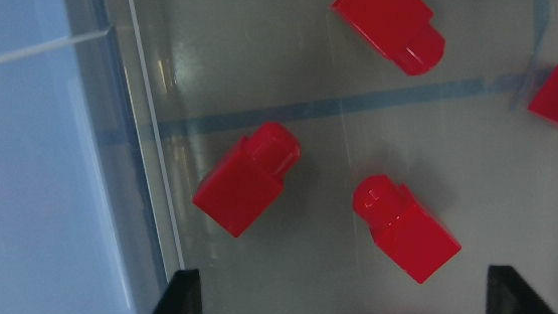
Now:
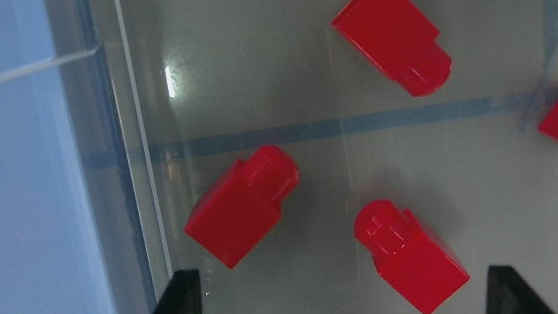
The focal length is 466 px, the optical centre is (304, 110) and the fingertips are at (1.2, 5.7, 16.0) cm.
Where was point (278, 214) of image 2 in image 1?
[280, 186]
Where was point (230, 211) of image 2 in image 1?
[236, 183]
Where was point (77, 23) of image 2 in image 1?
[91, 6]
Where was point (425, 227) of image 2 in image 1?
[419, 201]
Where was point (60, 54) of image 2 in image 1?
[75, 34]
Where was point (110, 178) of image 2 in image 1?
[121, 154]
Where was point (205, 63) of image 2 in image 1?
[211, 44]
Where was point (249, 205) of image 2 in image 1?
[254, 178]
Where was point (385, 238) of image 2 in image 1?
[381, 210]
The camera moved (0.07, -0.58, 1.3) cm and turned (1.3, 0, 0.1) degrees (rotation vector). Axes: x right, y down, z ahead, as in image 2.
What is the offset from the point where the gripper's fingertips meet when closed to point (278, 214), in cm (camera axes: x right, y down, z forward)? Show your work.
Same point in image 1: (280, 186)
Lens distortion: small
With the camera's turn undone = (280, 186) rotated by (-1.3, 0, -0.1) degrees = (280, 197)
Shift in y = 197 − 214 = -17 px
Pixels from centre = 197 − 110 = 87 px
Depth = (focal length × move down − pixels from centre × move ahead) ÷ shift = (466 × (-0.58) − 87 × 1.3) ÷ (-17) = (-270.28 − 113.1) ÷ (-17) = -383.38 ÷ (-17) = 22.6 cm
Right of the camera = (x − centre x) × depth ÷ focal length = (278 − 304) × 22.6 ÷ 466 = -1.3 cm
Down from the camera = (y − centre y) × depth ÷ focal length = (214 − 110) × 22.6 ÷ 466 = 5.0 cm
From the fingertips = (right, down, depth) − fingertips = (-1.3, 5.0, 22.6) − (1.2, 5.7, 16.0) = (-2.5, -0.7, 6.6) cm
Would closing now pinch that exact spot? no
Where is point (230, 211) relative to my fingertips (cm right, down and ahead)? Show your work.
Same point in image 1: (236, 183)
Lens distortion: small
With the camera's turn undone = (236, 183) rotated by (-1.3, 0, -0.1) degrees = (236, 194)
Shift in y = 194 − 211 = -17 px
Pixels from centre = 194 − 110 = 84 px
Depth = (focal length × move down − pixels from centre × move ahead) ÷ shift = (466 × (-0.58) − 84 × 1.3) ÷ (-17) = (-270.28 − 109.2) ÷ (-17) = -379.48 ÷ (-17) = 22.3 cm
Right of the camera = (x − centre x) × depth ÷ focal length = (230 − 304) × 22.3 ÷ 466 = -3.5 cm
Down from the camera = (y − centre y) × depth ÷ focal length = (211 − 110) × 22.3 ÷ 466 = 4.8 cm
From the fingertips = (right, down, depth) − fingertips = (-3.5, 4.8, 22.3) − (1.2, 5.7, 16.0) = (-4.7, -0.9, 6.3) cm
Would closing now pinch that exact spot? no
